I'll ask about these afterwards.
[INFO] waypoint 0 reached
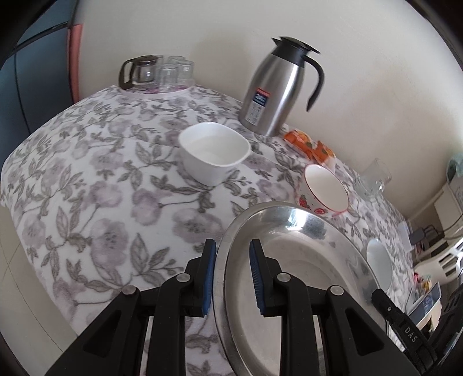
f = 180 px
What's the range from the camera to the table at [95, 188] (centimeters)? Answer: 23.2
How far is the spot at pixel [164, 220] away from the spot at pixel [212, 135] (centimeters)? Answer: 18.2
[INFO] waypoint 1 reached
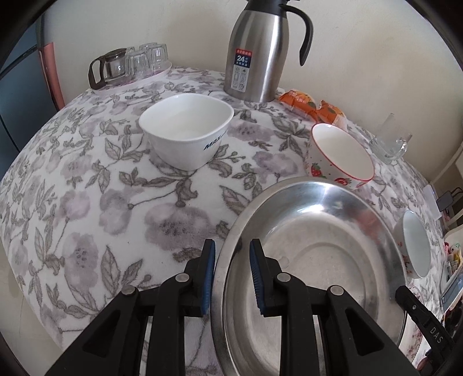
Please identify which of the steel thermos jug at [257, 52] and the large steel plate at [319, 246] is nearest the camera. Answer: large steel plate
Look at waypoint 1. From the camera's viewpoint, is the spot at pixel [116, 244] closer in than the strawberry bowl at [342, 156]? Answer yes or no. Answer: yes
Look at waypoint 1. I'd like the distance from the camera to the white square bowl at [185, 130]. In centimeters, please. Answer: 25.8
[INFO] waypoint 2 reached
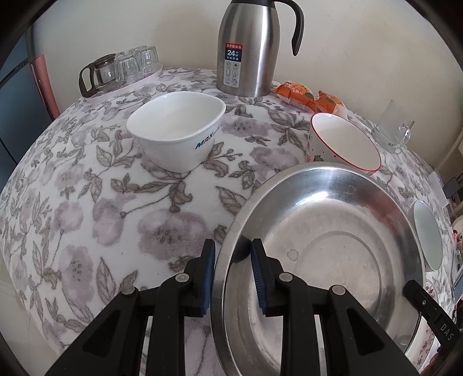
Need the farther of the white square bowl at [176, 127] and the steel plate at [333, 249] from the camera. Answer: white square bowl
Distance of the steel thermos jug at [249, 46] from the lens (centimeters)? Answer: 23.7
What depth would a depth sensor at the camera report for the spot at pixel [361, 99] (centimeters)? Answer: 35.8
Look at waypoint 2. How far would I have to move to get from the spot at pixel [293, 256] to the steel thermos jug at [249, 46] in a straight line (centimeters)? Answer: 34.5
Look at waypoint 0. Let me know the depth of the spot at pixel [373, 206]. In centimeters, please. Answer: 42.9
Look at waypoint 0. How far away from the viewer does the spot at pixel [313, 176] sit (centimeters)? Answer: 34.6
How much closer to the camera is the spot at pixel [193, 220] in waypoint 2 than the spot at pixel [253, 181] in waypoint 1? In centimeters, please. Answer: 5.1
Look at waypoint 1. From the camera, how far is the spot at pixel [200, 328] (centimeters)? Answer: 13.2
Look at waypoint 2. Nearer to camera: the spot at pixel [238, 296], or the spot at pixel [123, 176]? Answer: spot at pixel [238, 296]
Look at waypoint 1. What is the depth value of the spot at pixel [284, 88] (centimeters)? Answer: 43.8
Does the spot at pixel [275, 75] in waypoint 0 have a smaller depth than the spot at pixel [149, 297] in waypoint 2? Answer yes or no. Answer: no
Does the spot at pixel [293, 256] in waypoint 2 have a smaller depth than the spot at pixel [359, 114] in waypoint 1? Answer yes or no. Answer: yes
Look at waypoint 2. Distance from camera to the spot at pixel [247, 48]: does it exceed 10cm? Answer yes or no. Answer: yes
